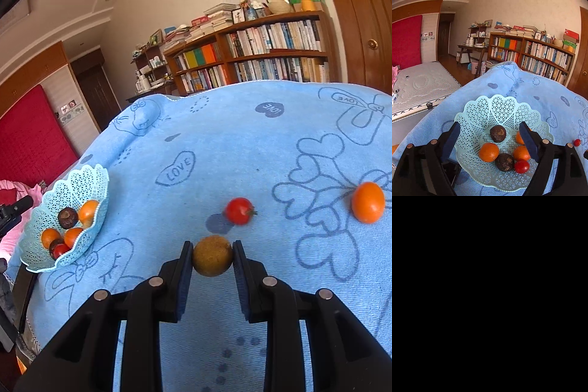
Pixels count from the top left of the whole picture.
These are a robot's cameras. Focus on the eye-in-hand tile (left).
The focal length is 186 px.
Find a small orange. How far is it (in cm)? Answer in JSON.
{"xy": [368, 202], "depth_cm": 12.2}
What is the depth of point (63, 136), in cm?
228.4
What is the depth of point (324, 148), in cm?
21.6
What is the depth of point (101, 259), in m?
0.197
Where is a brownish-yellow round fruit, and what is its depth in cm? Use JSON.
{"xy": [212, 256], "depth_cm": 10.6}
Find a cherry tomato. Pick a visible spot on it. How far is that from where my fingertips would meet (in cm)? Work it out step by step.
Where the fingertips would meet: at (214, 250), depth ≈ 12.9 cm
Cherry tomato: at (239, 210), depth ≈ 17.1 cm
Ahead = object depth − fingertip depth = 17.1 − 12.9 = 4.2 cm
Right of the fingertips ≈ 2.4 cm
Down from the fingertips ≈ -2.6 cm
Total distance = √(ahead² + right² + down²) = √(4.2² + 2.4² + (-2.6)²) = 5.5 cm
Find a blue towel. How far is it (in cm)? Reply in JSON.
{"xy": [245, 136], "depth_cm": 29.1}
